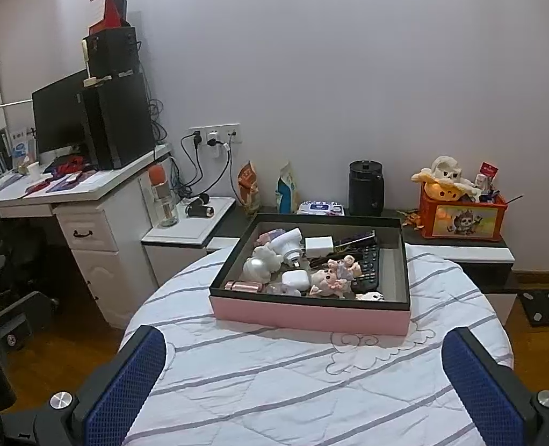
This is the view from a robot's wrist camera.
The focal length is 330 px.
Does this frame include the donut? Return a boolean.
false
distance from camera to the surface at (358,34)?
110.1 cm
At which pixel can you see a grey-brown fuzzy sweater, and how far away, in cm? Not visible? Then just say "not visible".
not visible
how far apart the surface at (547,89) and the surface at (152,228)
182.7 cm
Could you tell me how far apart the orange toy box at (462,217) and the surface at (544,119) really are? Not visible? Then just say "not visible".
62.4 cm
